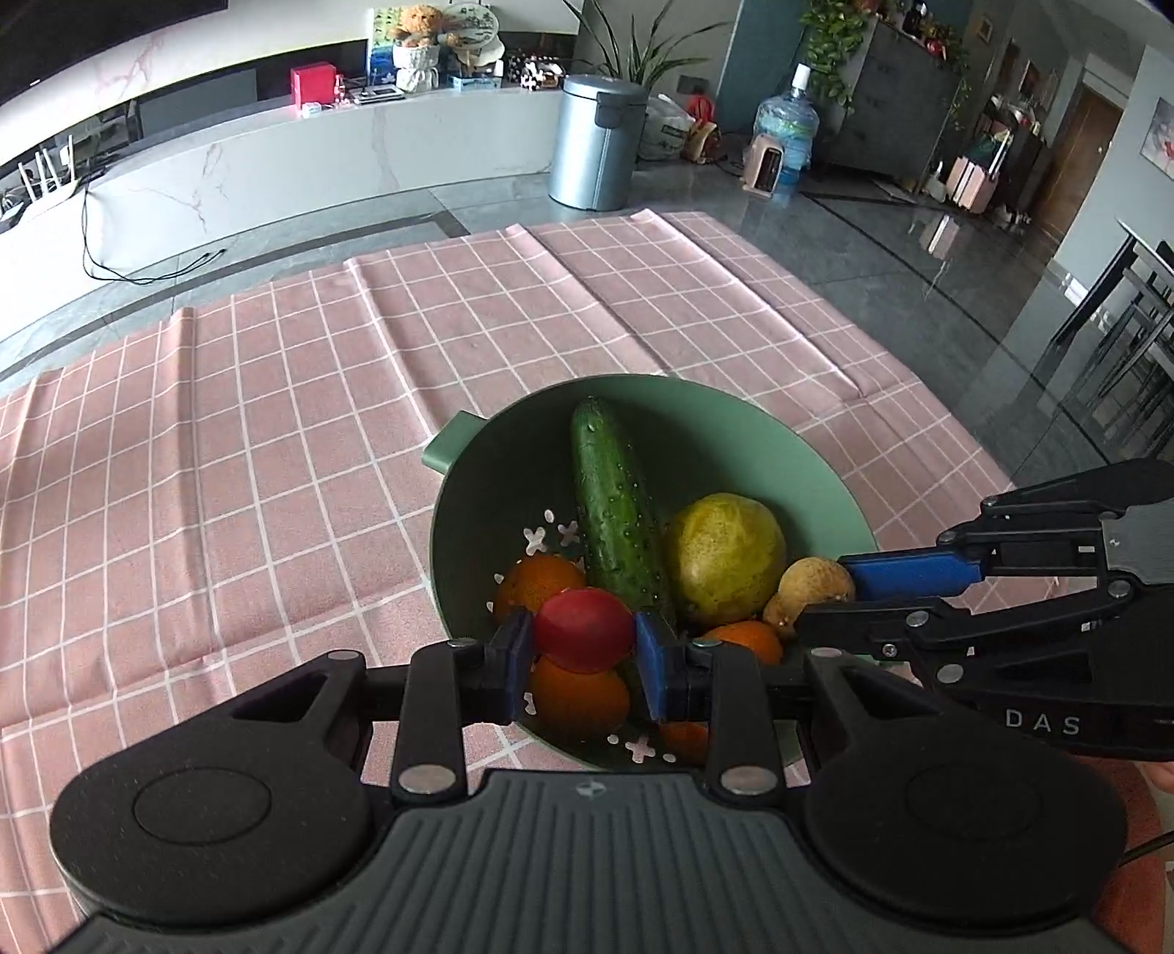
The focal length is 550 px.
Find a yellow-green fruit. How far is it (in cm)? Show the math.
Location: (723, 544)
Edges: (708, 496), (746, 618)
Size in the image = sqrt((746 - 708)**2 + (618 - 496)**2) = 128 px
Physical size ~ 6.2 cm
Distance from the camera = focal length * physical size / size in the image = 550 * 6.2 / 128 = 26.6 cm
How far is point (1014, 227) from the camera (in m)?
3.37
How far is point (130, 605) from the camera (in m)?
0.22
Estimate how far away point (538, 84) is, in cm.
140.1
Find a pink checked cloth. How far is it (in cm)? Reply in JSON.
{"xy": [218, 492], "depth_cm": 28.1}
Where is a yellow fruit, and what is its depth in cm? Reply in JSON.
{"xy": [808, 581], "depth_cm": 17.8}
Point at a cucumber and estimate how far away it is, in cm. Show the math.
Location: (621, 538)
Edges: (580, 523), (651, 508)
Size in the image = sqrt((651 - 580)**2 + (523 - 508)**2) = 73 px
Physical size ~ 3.3 cm
Distance from the camera = focal length * physical size / size in the image = 550 * 3.3 / 73 = 24.9 cm
